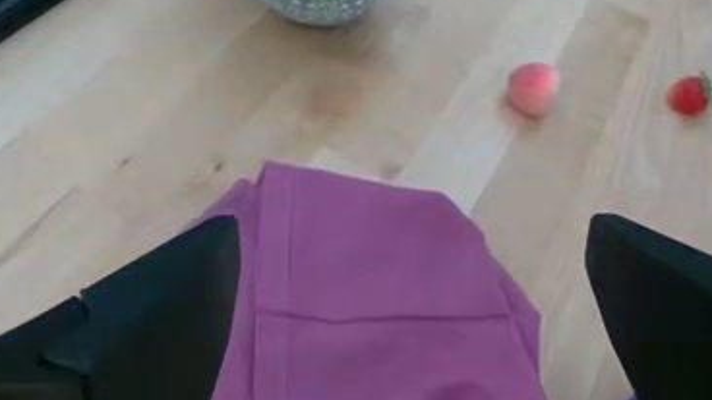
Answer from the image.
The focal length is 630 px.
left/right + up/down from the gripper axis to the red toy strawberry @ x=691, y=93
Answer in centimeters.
The alignment correction needed for the red toy strawberry @ x=691, y=93 in the end effector's frame is 20.9 centimeters to the right and 5.9 centimeters down.
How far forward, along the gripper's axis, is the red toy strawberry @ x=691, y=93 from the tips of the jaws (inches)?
The red toy strawberry @ x=691, y=93: 12.1 inches.
